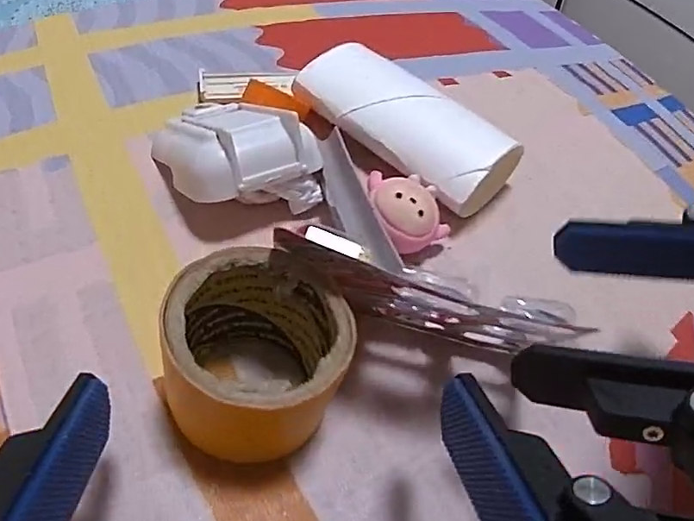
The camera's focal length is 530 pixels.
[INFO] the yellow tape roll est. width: 4.4 cm
